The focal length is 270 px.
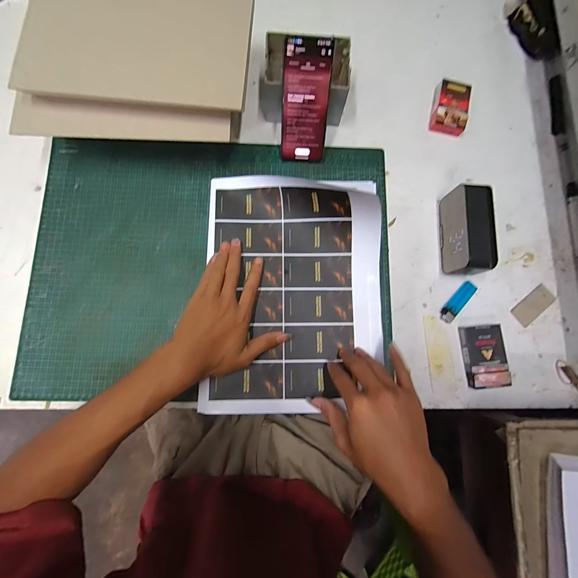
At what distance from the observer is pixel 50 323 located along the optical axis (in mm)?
429

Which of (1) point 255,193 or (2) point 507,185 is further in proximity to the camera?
(2) point 507,185

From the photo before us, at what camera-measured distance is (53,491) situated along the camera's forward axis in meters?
0.26

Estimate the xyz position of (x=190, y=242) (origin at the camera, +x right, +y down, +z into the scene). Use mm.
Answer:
(-168, -79, 454)

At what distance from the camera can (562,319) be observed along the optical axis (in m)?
0.47

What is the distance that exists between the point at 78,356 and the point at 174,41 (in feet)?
1.73

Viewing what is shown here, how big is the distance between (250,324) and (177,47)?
46.4 centimetres

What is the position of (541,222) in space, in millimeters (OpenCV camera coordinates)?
(470, -124, 494)

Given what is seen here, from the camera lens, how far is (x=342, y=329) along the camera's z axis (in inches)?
14.37

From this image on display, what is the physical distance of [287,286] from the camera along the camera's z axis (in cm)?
37.1

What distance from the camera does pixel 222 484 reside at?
40.9cm

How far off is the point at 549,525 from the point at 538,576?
61 millimetres

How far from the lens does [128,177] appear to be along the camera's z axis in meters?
0.47

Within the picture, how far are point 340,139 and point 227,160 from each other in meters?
0.22

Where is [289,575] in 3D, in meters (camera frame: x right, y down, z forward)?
(0.001, 0.320, 0.296)

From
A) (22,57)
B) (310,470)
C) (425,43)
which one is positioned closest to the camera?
(22,57)

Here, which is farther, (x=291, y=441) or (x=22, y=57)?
(x=291, y=441)

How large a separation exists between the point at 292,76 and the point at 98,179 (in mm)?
367

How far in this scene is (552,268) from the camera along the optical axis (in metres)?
0.49

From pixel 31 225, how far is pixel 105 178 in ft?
0.48

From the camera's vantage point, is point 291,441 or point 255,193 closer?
point 255,193

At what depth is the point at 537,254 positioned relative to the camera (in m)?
0.49

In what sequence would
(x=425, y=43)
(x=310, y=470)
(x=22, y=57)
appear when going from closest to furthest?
(x=22, y=57), (x=310, y=470), (x=425, y=43)
